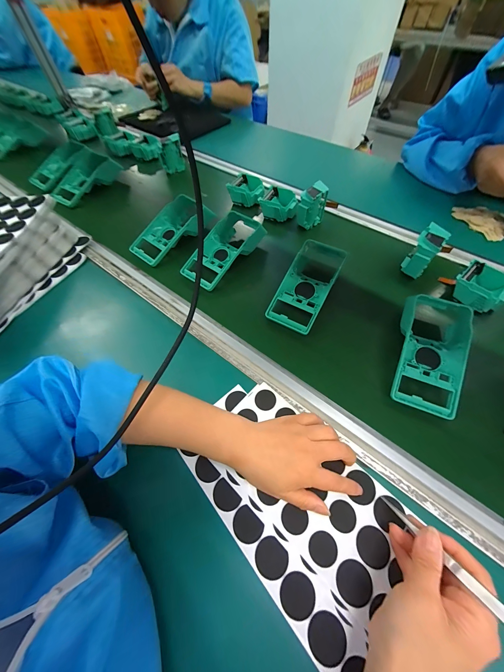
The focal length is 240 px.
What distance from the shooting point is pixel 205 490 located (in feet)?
0.94

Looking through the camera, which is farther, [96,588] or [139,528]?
[139,528]

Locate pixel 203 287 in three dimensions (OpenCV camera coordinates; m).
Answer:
(-0.092, -0.090, 0.449)

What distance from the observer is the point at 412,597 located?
0.19m

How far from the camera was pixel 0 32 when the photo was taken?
3.914 feet

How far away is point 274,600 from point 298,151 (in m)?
1.15

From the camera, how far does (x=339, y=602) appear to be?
0.23m

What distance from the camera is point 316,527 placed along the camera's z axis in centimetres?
26.1

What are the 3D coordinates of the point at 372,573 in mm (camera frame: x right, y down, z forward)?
(123, 242, 243)

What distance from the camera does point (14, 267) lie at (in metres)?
0.42

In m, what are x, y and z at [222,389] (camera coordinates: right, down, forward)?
(-0.043, 0.078, 0.348)

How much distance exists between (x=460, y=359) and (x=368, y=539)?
267 millimetres

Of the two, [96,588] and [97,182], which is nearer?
[96,588]

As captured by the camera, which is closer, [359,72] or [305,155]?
[305,155]

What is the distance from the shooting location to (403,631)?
0.18 metres

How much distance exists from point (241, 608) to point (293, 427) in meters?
0.17

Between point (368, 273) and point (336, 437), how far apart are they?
458mm

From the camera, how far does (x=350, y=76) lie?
3.570 ft

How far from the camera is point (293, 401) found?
34.1 cm

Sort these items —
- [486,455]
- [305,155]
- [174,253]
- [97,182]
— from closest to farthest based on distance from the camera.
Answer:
[486,455]
[174,253]
[97,182]
[305,155]

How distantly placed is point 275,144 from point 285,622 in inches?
44.76

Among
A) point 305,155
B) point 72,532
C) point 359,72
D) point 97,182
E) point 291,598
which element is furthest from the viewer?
point 359,72

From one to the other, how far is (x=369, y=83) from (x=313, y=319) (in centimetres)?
157.3
